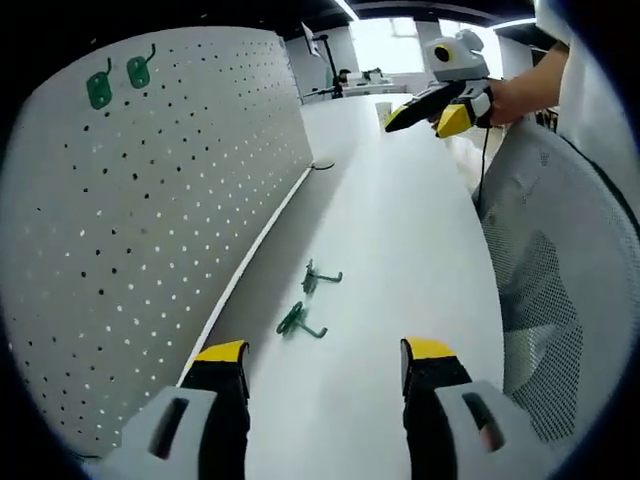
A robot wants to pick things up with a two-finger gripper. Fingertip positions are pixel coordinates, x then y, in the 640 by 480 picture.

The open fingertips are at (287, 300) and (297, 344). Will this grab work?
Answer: Yes

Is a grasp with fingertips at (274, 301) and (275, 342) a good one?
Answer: No

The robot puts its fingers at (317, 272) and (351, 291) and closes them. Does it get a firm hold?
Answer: No

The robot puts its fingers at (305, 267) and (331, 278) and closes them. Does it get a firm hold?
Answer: Yes

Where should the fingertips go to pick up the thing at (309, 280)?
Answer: [[298, 270], [329, 288]]

